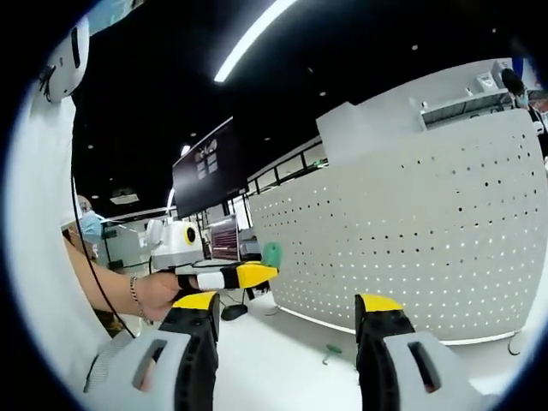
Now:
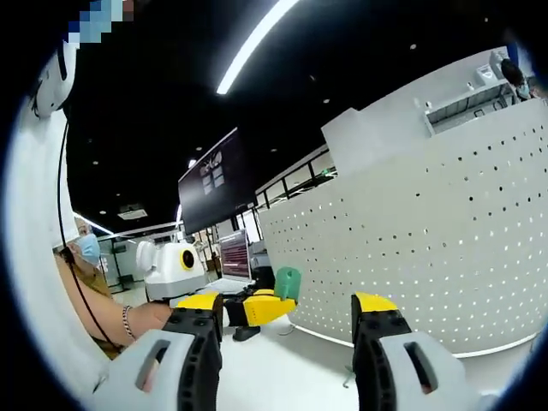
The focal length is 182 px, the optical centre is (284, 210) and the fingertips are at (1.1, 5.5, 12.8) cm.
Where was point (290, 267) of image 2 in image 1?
[274, 243]
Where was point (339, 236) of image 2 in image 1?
[327, 221]
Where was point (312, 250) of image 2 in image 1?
[300, 234]
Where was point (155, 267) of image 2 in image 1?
[162, 241]
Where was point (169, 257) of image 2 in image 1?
[175, 231]
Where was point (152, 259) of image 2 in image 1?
[160, 234]
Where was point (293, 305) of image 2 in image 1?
[275, 273]
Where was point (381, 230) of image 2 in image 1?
[369, 216]
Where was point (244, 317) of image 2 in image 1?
[236, 278]
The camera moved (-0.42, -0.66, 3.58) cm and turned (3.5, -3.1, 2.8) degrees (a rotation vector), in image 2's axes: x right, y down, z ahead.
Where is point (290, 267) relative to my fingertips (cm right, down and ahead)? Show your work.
In image 1: (274, 243)
Lens distortion: too large to triangulate
Depth by eye ≈ 17.3 cm
Right of the camera ≈ 0.5 cm
Down from the camera ≈ 5.6 cm
Offset = (right, down, depth) - fingertips = (0.5, 5.6, 17.3) - (1.1, 5.5, 12.8) = (-0.6, 0.1, 4.5) cm
Between the fingers? no
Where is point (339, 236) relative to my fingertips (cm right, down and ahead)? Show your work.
In image 1: (327, 221)
Lens distortion: small
With the camera's turn undone = (327, 221) rotated by (-3.5, 3.1, -2.8) degrees = (339, 230)
Shift in y = 230 - 236 = -6 px, too small to triangulate
Depth by eye ≈ 31.8 cm
Right of the camera ≈ 10.0 cm
Down from the camera ≈ 4.7 cm
Offset = (right, down, depth) - fingertips = (10.0, 4.7, 31.8) - (1.1, 5.5, 12.8) = (8.9, -0.8, 19.0) cm
Between the fingers? no
